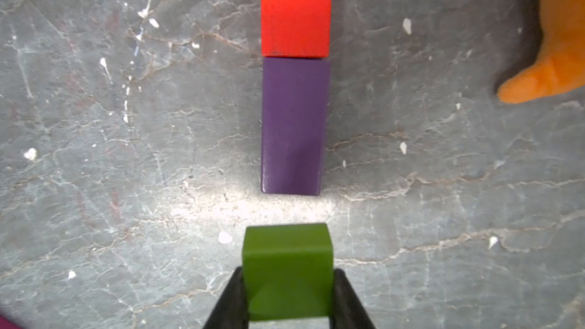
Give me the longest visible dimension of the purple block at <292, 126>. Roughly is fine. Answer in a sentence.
My estimate is 2 inches.

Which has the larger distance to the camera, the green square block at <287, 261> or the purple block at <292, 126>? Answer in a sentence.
The purple block, it's more distant.

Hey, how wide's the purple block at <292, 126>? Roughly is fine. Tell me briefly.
1 inch wide.

